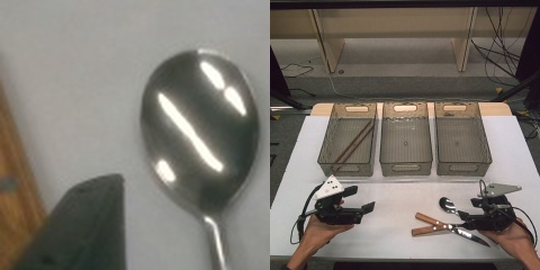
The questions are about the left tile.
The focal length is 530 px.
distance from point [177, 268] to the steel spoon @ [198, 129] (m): 0.042
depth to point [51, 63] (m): 0.197
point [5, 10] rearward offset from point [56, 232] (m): 0.133
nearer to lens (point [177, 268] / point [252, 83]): point [177, 268]
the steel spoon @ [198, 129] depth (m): 0.159
